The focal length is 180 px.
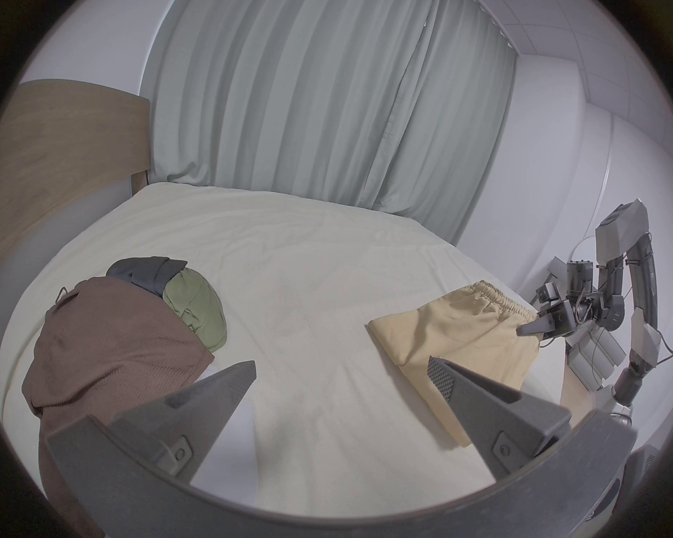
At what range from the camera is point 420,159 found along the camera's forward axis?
1.23m

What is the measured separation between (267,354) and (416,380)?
0.21 metres

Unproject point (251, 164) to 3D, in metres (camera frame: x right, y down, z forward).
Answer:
(-0.489, -0.598, 0.917)

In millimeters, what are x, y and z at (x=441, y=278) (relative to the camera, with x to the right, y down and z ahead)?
(378, 33, 607)

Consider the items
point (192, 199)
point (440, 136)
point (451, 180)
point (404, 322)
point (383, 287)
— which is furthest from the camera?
point (451, 180)

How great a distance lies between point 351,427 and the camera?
17.8 centimetres

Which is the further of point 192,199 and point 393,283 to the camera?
point 192,199

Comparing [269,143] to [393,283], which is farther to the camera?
[269,143]

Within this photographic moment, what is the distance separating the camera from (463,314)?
29.0 cm

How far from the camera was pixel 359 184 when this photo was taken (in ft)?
4.14

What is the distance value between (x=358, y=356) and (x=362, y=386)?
0.05m

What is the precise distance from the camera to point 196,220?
48.5 cm

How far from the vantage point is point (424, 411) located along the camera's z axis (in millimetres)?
210

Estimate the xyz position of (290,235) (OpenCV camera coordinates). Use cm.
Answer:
(-14.6, -10.6, 57.0)

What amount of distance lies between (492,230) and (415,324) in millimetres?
2085

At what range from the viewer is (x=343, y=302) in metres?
0.37

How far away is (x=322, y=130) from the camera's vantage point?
37.46 inches

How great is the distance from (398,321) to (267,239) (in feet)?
1.33

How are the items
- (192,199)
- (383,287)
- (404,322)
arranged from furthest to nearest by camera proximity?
(192,199) > (383,287) > (404,322)

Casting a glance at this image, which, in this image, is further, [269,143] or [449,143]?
[449,143]

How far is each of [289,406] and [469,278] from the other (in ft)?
2.78

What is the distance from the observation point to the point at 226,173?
0.90 m

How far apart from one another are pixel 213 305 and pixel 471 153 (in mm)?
2154
